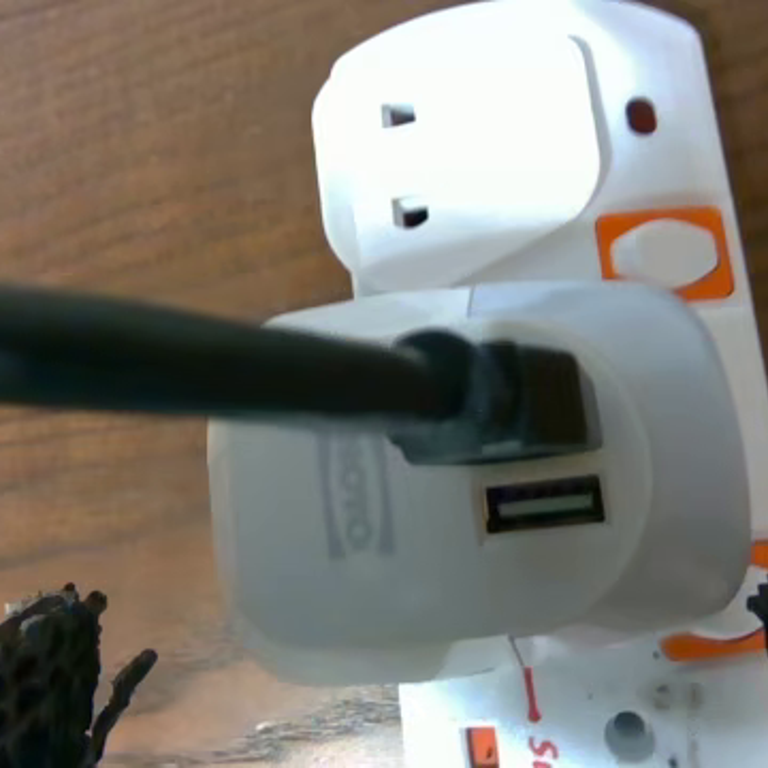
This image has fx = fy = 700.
I need to point straight at the white adapter at pixel (x=397, y=564). How much left/right, how much up/down?

0.001 metres left / 0.019 metres up

